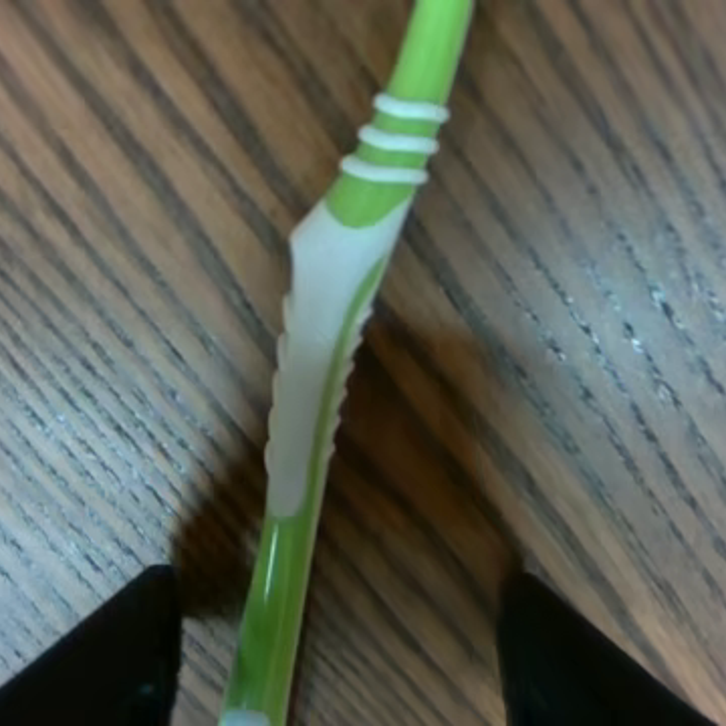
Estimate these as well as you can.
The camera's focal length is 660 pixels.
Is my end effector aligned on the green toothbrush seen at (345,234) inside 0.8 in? No
